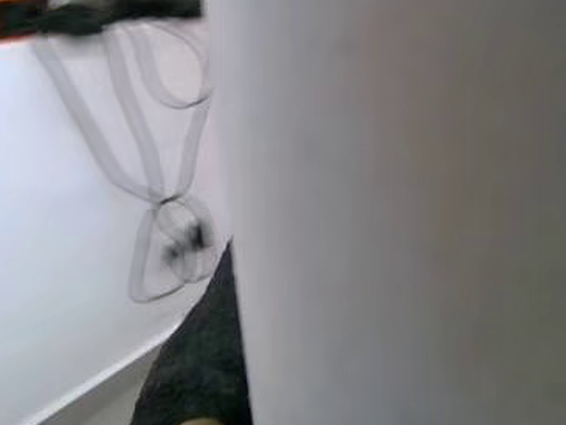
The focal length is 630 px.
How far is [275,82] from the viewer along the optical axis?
0.051 meters

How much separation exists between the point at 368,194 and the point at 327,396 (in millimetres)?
22

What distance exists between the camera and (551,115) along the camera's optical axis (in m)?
0.043

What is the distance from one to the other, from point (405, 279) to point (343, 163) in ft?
0.038

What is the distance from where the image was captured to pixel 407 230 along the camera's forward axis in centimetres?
5.1

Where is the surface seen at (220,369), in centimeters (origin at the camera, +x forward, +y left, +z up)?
(7.2, 0.7, -1.7)

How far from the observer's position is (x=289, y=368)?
0.063 meters

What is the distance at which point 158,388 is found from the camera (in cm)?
7.3

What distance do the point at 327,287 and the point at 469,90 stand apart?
2.2 cm

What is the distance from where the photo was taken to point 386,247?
5.2 cm

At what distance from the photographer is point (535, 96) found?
4.3cm

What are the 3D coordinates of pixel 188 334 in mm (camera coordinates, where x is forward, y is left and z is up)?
(78, 11, -14)

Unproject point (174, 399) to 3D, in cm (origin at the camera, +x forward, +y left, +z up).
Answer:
(7.1, 1.1, -2.0)

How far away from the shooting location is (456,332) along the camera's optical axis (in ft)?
0.176

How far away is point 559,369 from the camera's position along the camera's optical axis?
0.175 ft
